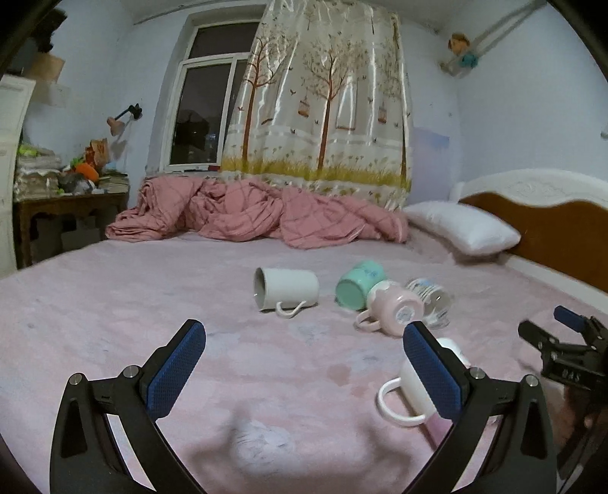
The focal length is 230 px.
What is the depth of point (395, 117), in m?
1.194
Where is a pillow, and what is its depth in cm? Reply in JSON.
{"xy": [462, 226], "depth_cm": 83.3}
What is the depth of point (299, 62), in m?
1.135
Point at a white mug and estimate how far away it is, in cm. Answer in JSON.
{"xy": [287, 291], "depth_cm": 41.5}
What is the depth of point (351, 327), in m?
0.385
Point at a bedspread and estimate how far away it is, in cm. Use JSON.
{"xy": [114, 304], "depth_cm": 33.2}
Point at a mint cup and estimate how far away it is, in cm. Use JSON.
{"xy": [359, 285], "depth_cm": 43.9}
